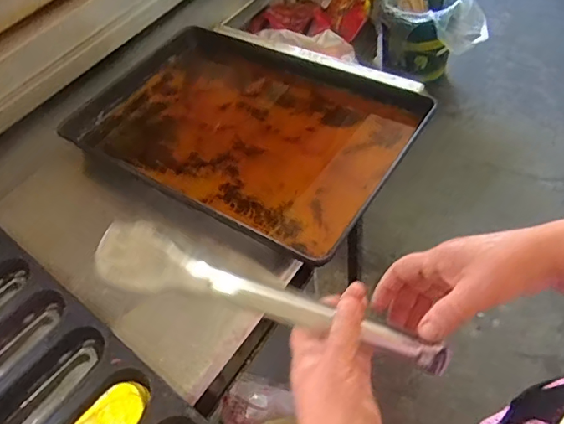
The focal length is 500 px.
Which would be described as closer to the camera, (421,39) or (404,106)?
(404,106)

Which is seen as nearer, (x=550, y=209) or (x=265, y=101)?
(x=265, y=101)

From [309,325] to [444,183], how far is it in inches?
60.09

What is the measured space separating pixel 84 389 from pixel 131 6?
0.980m

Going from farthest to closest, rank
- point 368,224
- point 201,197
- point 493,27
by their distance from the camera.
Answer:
point 493,27
point 368,224
point 201,197

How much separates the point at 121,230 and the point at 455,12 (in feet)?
5.891

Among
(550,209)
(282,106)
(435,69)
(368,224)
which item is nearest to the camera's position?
(282,106)

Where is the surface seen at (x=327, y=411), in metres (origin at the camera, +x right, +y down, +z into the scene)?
(0.032, 0.138, 0.345)

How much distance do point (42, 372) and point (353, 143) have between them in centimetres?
61.2

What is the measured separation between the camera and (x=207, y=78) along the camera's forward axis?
1.084 metres

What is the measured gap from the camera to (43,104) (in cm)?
121.4

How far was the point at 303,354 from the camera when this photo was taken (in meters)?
0.398

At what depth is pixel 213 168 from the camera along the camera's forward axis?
0.901 m

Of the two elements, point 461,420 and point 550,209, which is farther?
point 550,209

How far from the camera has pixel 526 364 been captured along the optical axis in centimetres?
136.0

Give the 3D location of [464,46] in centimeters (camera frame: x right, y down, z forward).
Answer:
(70.5, -64.1, 193.1)

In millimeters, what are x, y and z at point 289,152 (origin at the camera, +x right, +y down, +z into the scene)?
(13, -107, 907)

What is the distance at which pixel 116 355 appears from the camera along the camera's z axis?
63.6 centimetres

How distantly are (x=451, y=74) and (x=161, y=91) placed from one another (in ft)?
4.693

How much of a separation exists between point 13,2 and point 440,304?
1022mm

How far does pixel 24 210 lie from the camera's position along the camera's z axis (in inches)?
33.42

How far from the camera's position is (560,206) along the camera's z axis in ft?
5.969

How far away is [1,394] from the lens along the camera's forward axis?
2.106 ft
